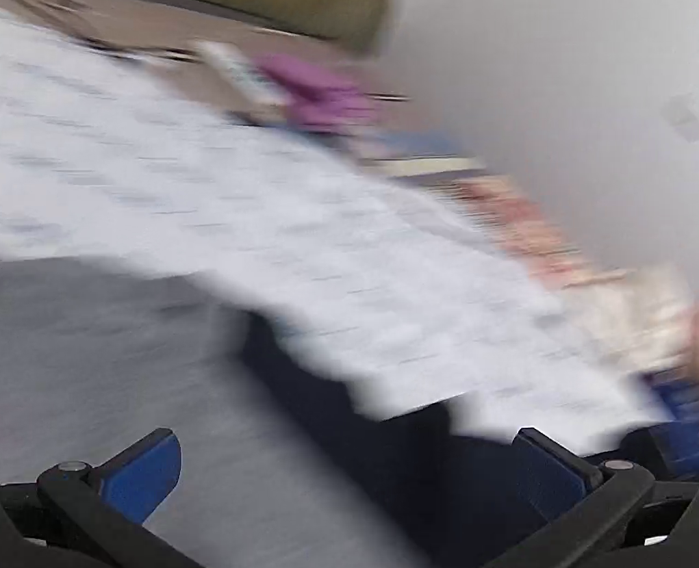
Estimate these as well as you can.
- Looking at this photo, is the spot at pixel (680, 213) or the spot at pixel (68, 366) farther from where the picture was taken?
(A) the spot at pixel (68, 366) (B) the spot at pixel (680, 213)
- B
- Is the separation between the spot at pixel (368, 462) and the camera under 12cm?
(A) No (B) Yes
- A
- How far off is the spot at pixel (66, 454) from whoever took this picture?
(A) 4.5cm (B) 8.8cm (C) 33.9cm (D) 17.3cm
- D
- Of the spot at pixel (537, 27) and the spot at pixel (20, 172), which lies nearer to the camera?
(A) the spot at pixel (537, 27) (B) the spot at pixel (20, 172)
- B
